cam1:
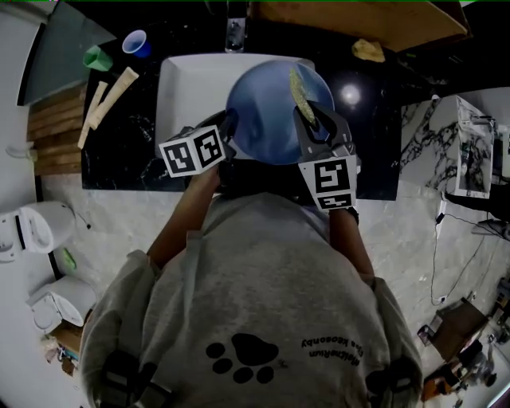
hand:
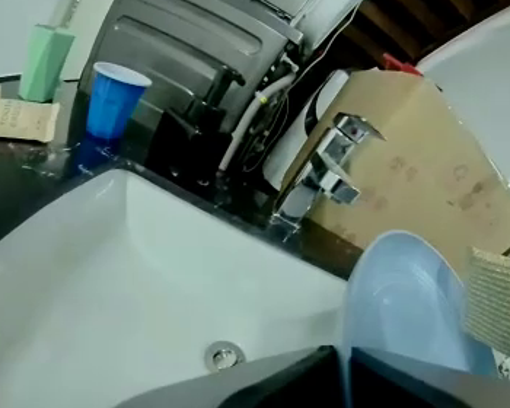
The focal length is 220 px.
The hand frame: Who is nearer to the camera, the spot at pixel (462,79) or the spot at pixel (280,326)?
The spot at pixel (280,326), I think.
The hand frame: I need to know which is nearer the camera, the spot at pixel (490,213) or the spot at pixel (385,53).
The nearer one is the spot at pixel (490,213).
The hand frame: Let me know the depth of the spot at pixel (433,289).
About 12.8 cm from the camera.
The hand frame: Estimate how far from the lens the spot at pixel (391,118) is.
Close to 28.3 cm.
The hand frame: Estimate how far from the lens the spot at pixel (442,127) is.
25.7 cm or so.
